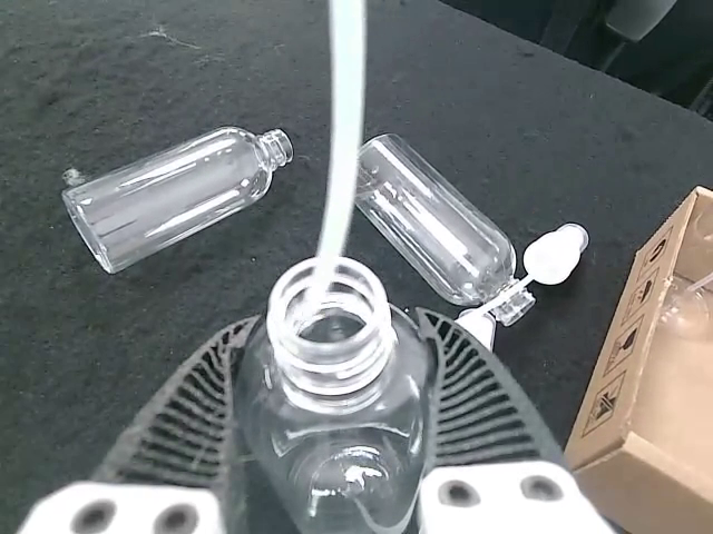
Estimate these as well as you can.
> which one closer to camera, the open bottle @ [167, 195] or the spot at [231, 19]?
the open bottle @ [167, 195]
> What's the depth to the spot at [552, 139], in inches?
12.7 in
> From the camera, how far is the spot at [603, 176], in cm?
30.6 cm
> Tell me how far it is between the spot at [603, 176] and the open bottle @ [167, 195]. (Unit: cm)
24.8 cm
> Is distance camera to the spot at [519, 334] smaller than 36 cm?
yes
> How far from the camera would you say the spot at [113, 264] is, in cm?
22.5 cm
